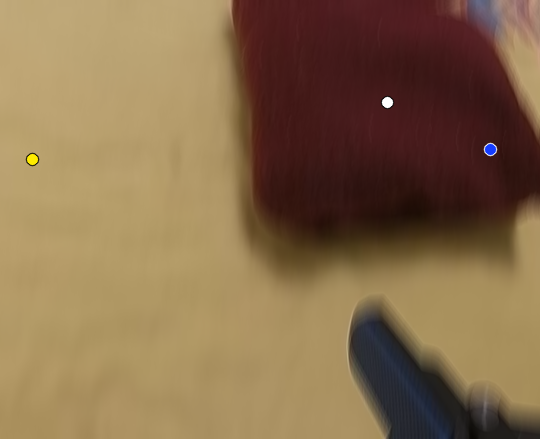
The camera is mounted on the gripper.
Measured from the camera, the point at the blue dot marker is 0.31 meters away.
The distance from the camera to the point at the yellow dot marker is 0.30 meters.
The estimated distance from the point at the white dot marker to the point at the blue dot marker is 0.10 meters.
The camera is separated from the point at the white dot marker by 0.30 meters.
